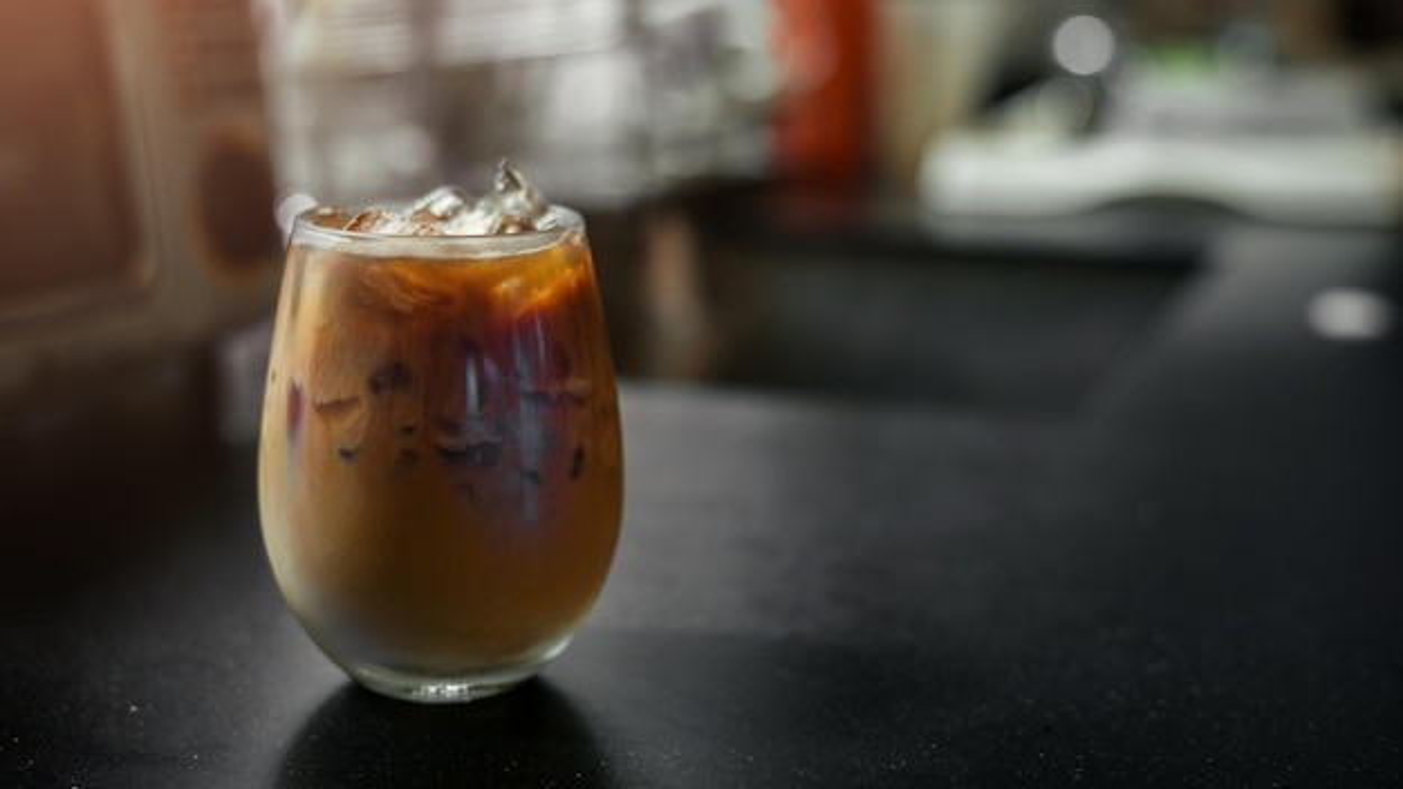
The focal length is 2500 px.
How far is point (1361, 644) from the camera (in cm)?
67.9
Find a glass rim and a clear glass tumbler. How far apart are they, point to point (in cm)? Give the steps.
Glass rim: at (429, 243), depth ~ 60.0 cm
Clear glass tumbler: at (438, 453), depth ~ 60.0 cm
Offset in the image plane ~ 5.1 cm
Depth offset = 60.0 - 60.0 = 0.0 cm
Straight-line distance = sqrt(offset in the image plane**2 + depth offset**2) = sqrt(5.1**2 + 0.0**2) = 5.1 cm
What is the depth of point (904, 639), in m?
0.680
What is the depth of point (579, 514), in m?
0.622
